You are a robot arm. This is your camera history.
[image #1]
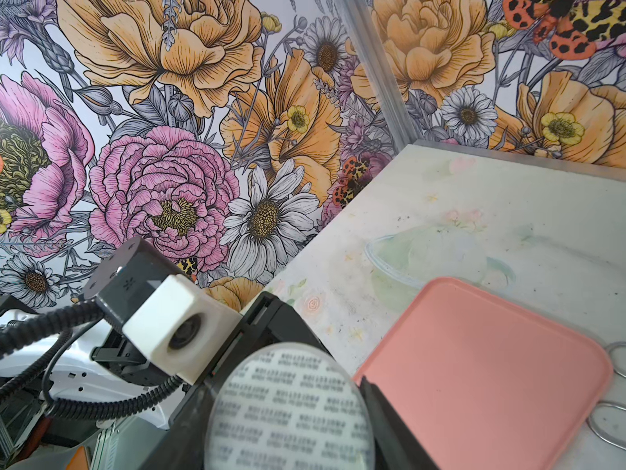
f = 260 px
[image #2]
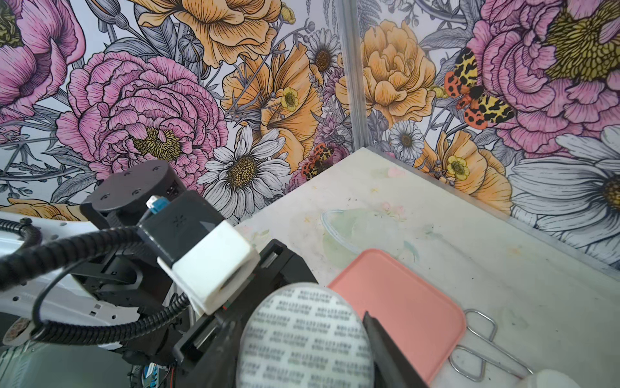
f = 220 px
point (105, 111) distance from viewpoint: 18.8 in
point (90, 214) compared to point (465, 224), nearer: point (90, 214)
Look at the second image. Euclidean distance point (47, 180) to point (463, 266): 36.2 in
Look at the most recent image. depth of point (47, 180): 19.2 in
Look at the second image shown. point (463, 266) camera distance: 17.4 in
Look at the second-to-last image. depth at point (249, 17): 21.6 in
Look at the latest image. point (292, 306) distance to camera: 3.5 in
